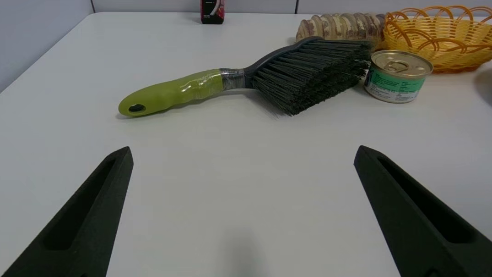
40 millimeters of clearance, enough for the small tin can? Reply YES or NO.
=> NO.
